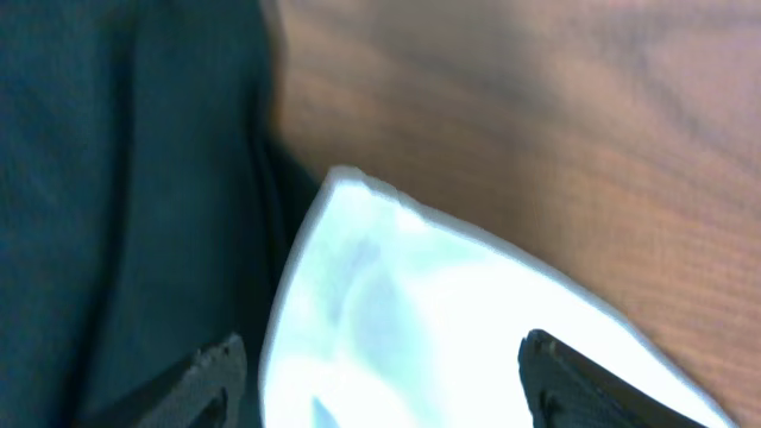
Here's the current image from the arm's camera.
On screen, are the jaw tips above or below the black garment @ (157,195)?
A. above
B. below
B
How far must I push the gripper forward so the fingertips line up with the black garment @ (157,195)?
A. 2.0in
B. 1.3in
A
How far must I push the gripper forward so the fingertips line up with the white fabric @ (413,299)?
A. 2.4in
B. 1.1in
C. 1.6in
C
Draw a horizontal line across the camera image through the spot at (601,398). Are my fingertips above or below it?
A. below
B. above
B
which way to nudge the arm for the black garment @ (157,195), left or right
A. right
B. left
B
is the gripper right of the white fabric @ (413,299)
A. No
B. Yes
A
